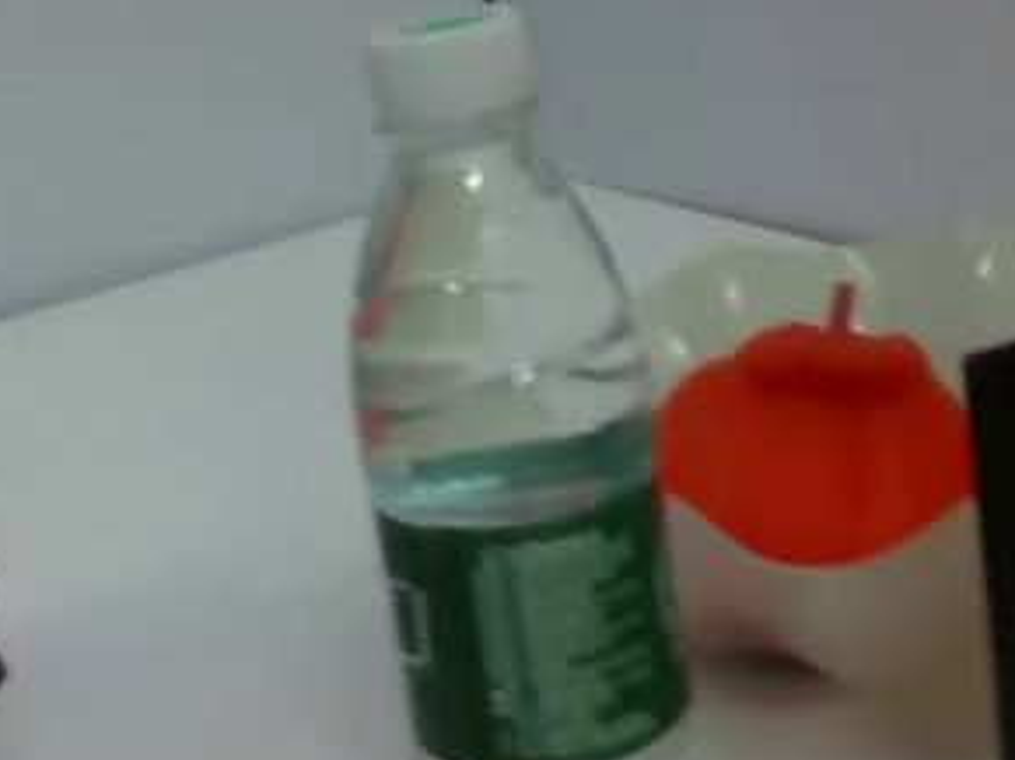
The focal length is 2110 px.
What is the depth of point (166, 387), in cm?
80.9
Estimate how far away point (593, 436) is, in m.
0.412
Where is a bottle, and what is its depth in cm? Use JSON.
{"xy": [495, 344], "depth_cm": 40.9}
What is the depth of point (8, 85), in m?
0.936
